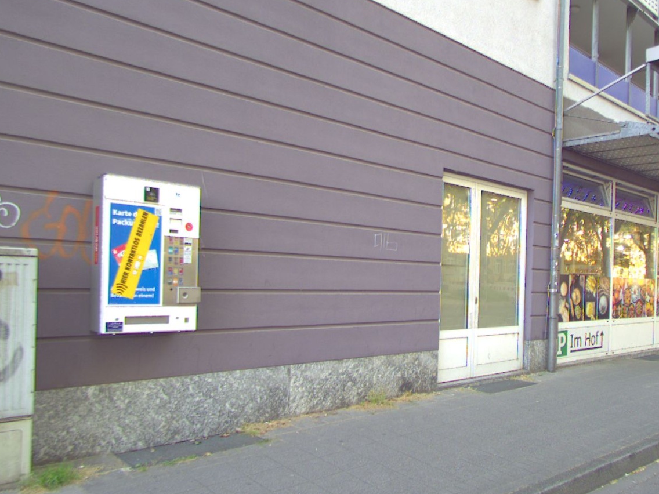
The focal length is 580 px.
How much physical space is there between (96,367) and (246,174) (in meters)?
1.85

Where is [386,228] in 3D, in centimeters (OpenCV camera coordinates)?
(60, -18, 592)

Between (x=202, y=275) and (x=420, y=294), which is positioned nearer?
(x=202, y=275)

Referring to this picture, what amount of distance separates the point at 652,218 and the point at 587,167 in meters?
2.65

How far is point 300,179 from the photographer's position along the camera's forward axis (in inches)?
207

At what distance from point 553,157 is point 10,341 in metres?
6.97

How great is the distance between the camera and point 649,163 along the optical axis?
30.9 ft

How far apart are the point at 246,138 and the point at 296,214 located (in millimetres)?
769

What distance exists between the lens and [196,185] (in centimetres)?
463

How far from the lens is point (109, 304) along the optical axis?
390 cm

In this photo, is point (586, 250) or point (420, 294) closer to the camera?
point (420, 294)

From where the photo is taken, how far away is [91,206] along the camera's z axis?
4.15 metres

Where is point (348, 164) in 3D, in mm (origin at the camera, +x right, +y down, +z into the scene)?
(197, -761, 5606)

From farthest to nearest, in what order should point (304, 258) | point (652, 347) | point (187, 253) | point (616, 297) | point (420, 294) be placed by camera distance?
point (652, 347)
point (616, 297)
point (420, 294)
point (304, 258)
point (187, 253)

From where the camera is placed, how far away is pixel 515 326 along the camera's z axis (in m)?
7.60

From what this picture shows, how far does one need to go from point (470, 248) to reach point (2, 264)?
5089 millimetres

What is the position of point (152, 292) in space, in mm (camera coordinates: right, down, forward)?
(-1215, 308, 4093)

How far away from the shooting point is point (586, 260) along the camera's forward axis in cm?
2702

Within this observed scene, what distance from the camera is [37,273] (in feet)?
12.8

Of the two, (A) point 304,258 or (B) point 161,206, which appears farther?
(A) point 304,258

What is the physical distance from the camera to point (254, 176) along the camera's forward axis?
16.3ft

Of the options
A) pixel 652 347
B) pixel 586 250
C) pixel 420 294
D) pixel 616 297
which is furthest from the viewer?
pixel 586 250

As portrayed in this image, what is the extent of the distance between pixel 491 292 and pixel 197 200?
13.8 ft
